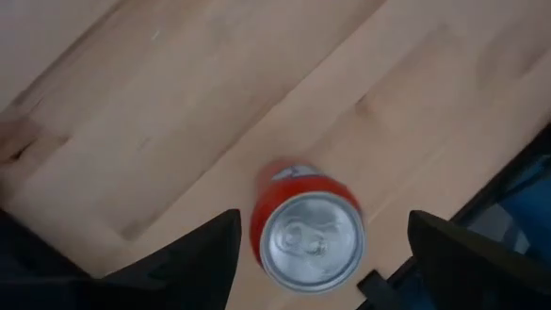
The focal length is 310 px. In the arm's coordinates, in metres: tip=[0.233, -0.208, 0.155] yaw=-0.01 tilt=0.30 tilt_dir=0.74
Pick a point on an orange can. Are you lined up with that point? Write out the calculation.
Orange can: pixel (309, 237)
Where the gripper would land: (302, 196)
Offset right in the image ≈ 0.003 m
Offset up in the image ≈ -0.022 m
Image right, in the arm's axes = (cos(yaw), sin(yaw)) = (cos(-0.01), sin(-0.01)) = (1.000, -0.010)
Image up, in the arm's axes = (-sin(yaw), cos(yaw)) = (0.010, 1.000)
Move = offset right * image right + offset up * image up = 0.003 * (1.000, -0.010) + (-0.022) * (0.010, 1.000) = (0.003, -0.022) m
Goal = tip + move = (0.233, -0.208) + (0.003, -0.022) = (0.236, -0.230) m
Distance to move = sqrt(0.003^2 + (-0.022)^2) = 0.022 m
Lined up (within 0.02 m)? 0.022 >= 0.02, so no
